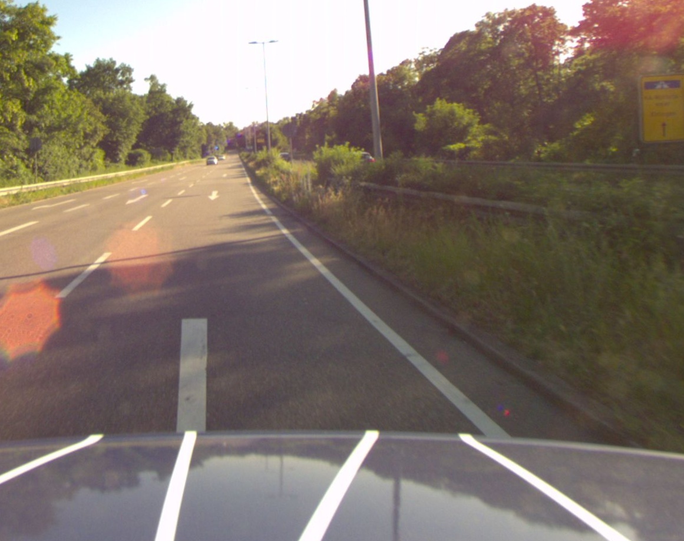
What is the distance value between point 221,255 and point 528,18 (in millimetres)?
69191

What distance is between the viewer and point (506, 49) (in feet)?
230

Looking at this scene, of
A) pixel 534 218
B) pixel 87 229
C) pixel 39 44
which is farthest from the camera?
pixel 39 44

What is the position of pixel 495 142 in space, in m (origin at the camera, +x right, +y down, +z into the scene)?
(9.77, -8.76, 39.46)

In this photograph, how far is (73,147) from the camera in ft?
136

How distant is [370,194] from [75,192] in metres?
21.9

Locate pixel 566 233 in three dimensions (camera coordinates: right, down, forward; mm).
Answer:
(2132, -445, 6315)

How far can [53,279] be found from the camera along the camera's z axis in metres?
7.21

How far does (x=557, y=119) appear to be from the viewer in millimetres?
80872

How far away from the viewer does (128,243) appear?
10299 millimetres

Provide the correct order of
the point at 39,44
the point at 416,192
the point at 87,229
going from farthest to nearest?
the point at 39,44, the point at 87,229, the point at 416,192

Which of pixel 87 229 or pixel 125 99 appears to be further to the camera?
pixel 125 99

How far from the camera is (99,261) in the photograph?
860 centimetres

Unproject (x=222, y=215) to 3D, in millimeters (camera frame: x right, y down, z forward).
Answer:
(-3402, -1474, 14896)

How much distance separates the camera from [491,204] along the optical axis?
8.10 meters

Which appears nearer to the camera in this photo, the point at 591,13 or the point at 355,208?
the point at 355,208

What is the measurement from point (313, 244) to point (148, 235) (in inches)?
154

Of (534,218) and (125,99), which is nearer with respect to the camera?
(534,218)

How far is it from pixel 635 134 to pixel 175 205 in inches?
632

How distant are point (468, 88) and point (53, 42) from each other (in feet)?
202

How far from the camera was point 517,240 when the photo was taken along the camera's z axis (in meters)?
7.31

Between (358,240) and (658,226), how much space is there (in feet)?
14.8

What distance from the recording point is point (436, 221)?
9.10 meters
